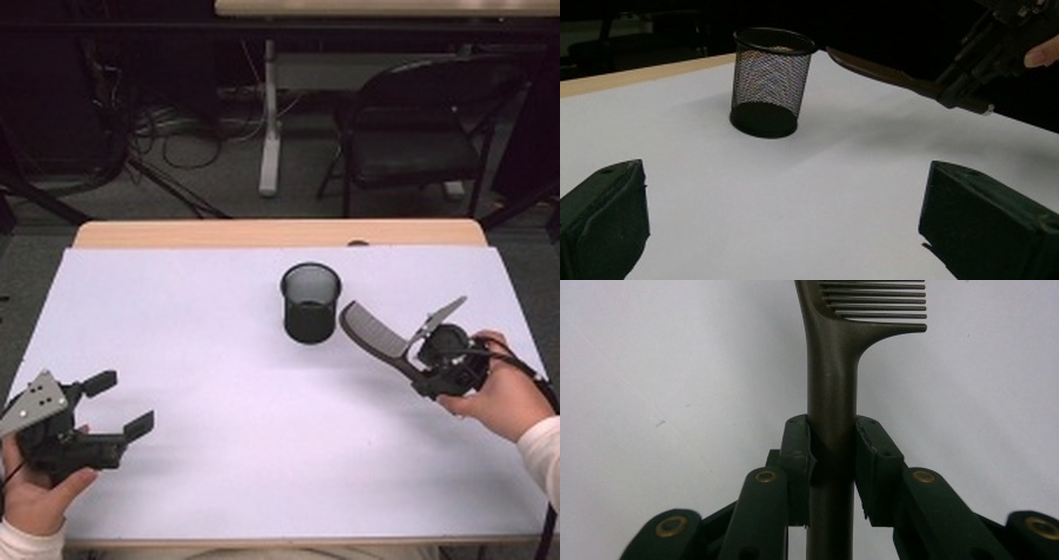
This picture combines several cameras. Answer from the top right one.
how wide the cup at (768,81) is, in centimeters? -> I'd put it at 8 cm.
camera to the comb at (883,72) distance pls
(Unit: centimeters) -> About 37 cm from the camera.
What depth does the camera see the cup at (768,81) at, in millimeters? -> Roughly 336 mm from the viewpoint.
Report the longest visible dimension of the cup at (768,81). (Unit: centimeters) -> 13 cm, roughly.
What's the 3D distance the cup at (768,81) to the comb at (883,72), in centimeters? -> That's roughly 13 cm.
